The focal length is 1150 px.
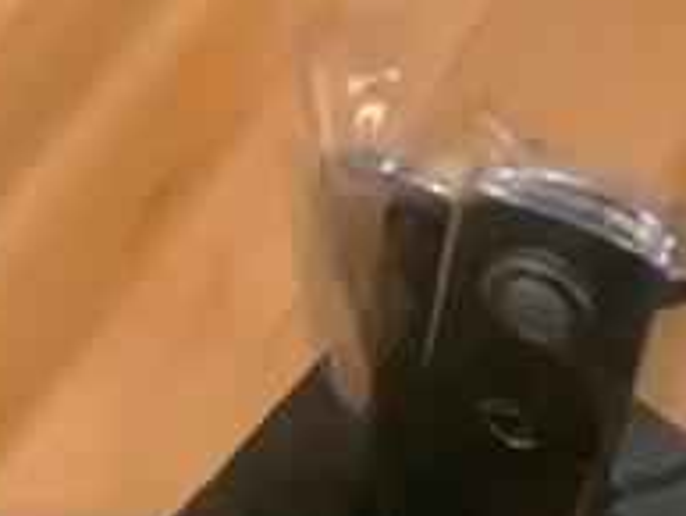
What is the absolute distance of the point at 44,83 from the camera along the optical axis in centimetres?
35.7

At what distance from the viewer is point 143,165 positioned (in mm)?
362

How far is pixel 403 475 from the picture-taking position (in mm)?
76

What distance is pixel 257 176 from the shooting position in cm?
37.4

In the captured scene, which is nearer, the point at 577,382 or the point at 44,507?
the point at 577,382

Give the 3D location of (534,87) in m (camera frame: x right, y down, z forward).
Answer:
(0.070, -0.063, 0.417)

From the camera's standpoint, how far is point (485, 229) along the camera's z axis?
2.72 inches

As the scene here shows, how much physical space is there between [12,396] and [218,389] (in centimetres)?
6.1

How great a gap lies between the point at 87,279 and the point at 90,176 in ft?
0.11

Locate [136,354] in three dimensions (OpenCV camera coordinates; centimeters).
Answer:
(-6.2, 2.8, 34.9)

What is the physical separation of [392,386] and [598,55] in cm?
37.8

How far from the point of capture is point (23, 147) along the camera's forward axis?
0.35 metres

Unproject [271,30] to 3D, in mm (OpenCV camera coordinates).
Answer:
(-24, -77, 387)

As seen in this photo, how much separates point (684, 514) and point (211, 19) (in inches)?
13.00

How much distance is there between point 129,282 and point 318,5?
118 millimetres

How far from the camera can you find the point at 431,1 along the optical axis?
0.41 metres

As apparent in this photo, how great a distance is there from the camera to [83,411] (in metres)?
0.34

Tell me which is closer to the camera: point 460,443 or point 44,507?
point 460,443

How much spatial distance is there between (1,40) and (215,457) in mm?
144

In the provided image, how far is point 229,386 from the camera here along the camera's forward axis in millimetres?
357
